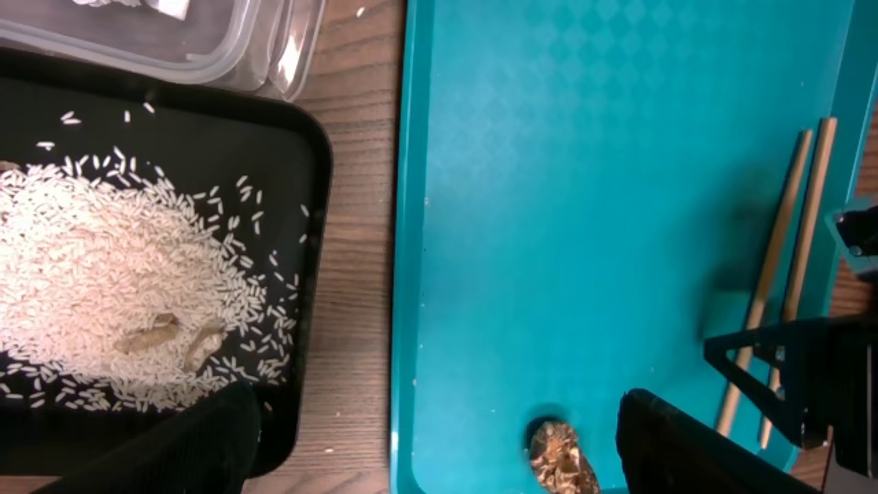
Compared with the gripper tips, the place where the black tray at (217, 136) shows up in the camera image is higher.
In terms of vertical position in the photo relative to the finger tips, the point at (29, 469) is further down.
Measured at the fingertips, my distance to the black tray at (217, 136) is 0.195 m.
